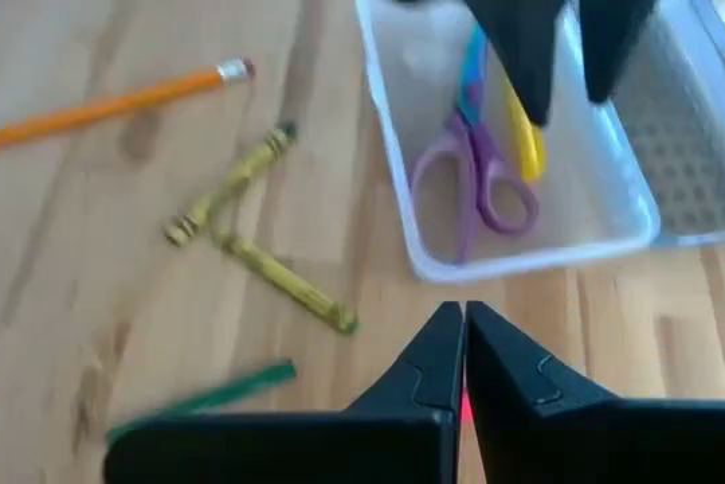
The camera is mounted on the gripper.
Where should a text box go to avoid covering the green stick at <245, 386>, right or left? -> right
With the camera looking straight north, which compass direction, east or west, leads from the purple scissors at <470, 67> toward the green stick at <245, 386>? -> west
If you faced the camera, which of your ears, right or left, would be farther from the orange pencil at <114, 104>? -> left
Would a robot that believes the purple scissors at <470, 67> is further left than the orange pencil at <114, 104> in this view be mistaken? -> yes
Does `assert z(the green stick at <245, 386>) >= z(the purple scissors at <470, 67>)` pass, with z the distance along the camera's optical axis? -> no
